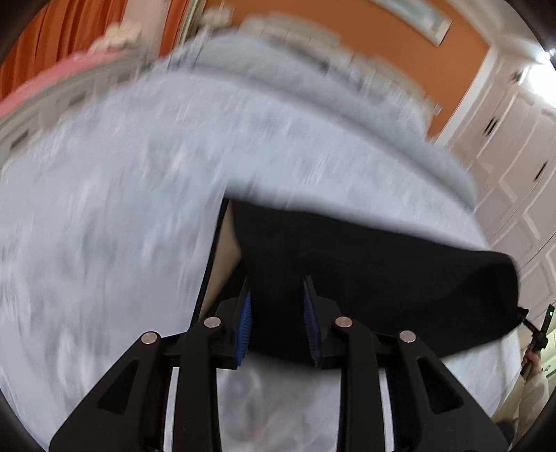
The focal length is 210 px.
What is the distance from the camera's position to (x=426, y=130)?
4.979 ft

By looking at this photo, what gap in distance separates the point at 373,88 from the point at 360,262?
1333 millimetres

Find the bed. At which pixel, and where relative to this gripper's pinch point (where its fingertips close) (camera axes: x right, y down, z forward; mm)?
(104, 209), offset (-197, -54, 56)

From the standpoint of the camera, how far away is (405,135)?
786 millimetres

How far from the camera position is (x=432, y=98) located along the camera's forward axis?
1.481 m

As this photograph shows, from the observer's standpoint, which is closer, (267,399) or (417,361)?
(417,361)

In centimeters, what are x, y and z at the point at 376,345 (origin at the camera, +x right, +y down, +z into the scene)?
(3.6, 4.4, 6.3)

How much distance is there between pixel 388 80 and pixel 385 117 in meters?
1.009

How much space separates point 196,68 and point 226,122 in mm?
581

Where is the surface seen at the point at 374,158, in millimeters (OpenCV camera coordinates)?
(321, -223, 625)

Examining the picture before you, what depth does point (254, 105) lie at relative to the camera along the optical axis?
0.546 m

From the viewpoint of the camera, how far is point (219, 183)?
0.924ft

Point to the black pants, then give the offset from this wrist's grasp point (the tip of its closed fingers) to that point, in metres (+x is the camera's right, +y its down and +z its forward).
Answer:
(365, 278), offset (0.079, 0.012, 0.045)

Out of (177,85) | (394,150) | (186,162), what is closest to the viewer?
(186,162)

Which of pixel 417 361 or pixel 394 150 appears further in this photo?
pixel 394 150

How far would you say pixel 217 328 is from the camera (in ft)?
0.236

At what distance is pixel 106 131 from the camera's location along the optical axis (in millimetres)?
267

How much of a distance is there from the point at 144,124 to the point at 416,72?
2291mm

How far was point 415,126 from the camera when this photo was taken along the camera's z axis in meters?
1.149
